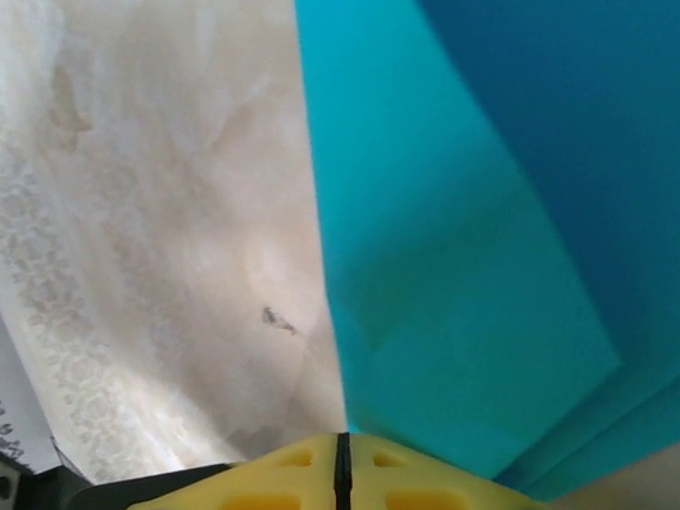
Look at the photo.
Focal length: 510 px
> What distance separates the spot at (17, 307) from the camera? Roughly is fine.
The camera is 19 inches from the spot at (17, 307).
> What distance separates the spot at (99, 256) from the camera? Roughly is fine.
The camera is 9 inches from the spot at (99, 256).
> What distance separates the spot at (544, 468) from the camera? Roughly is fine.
The camera is 3 inches from the spot at (544, 468).
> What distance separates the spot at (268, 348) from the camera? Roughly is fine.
The camera is 5 inches from the spot at (268, 348).
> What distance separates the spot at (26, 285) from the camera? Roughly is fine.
The camera is 16 inches from the spot at (26, 285).
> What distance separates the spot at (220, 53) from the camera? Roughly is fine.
The camera is 4 inches from the spot at (220, 53).
